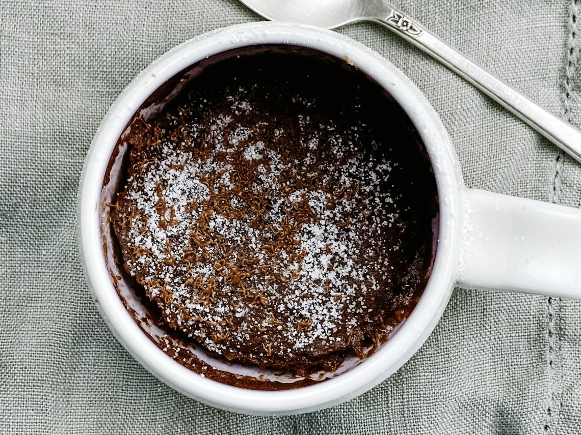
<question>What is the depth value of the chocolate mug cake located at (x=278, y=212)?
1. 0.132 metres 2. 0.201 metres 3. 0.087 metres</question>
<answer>2.</answer>
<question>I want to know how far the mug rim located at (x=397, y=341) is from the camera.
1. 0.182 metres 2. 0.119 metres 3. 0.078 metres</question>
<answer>1.</answer>
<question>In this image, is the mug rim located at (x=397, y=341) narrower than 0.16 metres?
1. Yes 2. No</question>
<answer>1.</answer>
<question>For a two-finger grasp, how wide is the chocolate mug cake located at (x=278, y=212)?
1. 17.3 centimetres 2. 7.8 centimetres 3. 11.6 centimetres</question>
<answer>2.</answer>
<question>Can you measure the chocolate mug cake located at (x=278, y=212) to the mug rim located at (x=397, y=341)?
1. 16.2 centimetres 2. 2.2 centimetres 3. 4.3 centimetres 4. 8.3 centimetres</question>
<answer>3.</answer>
